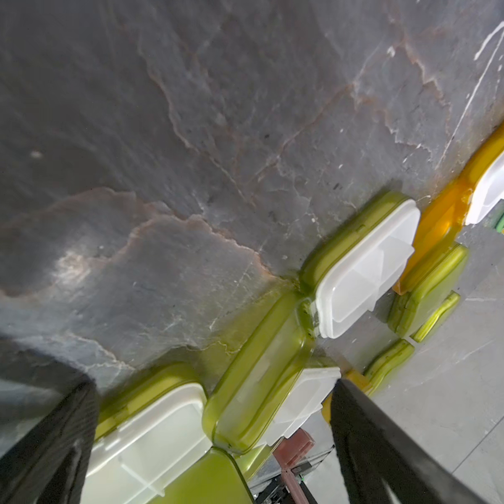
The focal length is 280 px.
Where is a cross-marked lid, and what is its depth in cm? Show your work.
Pixel: (358, 266)
Edge pixels: (315, 307), (419, 212)
Span in the image = sqrt((419 - 315)^2 + (307 - 212)^2) = 141 px
Actual span: about 6.5 cm
Depth = focal length * actual span / span in the image = 280 * 6.5 / 141 = 12.9 cm
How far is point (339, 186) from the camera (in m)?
0.115
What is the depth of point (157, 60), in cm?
5.6
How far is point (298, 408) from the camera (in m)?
0.188
